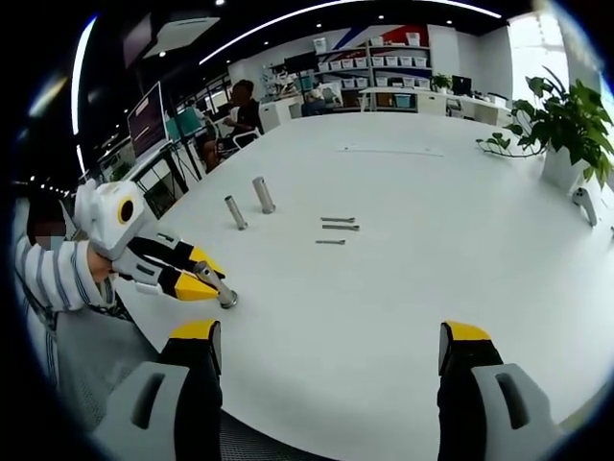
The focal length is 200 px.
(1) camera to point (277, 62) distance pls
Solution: I'd say 408.5 cm.
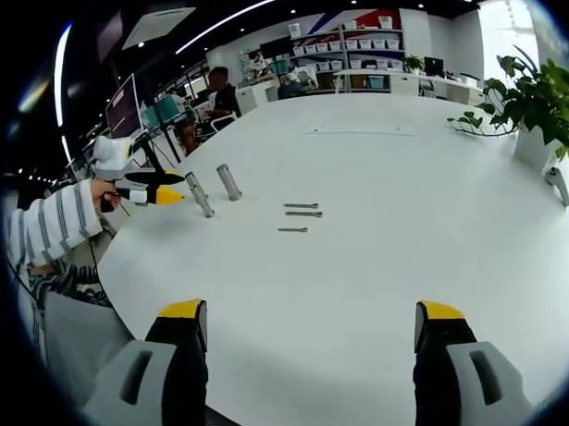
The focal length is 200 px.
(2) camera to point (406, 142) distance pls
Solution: I'd say 35.5 cm.
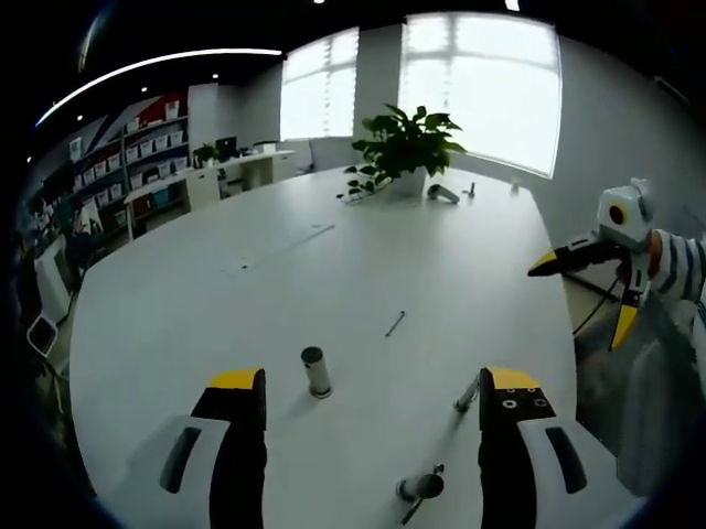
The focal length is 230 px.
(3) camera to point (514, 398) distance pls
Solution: I'd say 7.2 cm.
